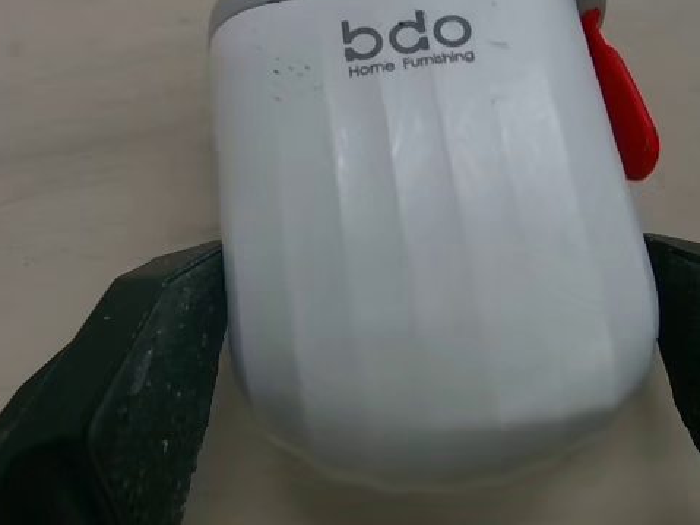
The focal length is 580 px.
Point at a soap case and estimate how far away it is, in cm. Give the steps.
Pixel: (424, 236)
Edges: (222, 232), (628, 190)
Size in the image = √((628 − 222)² + (232 − 190)²) = 408 px
True size ≈ 5.8 cm
Depth = focal length × true size / size in the image = 580 × 5.8 / 408 = 8.2 cm
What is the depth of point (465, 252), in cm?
7.5
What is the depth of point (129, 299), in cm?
7.1
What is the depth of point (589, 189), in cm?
8.0
